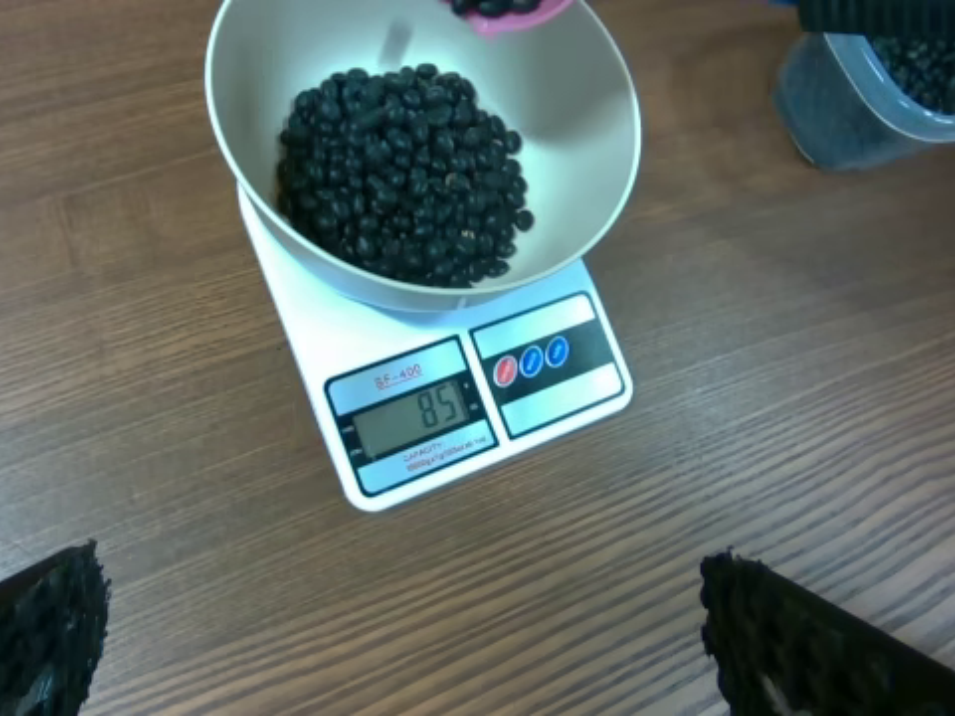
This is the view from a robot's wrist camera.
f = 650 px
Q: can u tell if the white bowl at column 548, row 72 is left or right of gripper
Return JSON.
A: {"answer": "right"}
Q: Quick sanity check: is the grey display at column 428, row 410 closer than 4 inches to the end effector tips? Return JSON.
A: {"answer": false}
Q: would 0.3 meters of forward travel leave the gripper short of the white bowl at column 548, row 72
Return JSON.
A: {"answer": false}
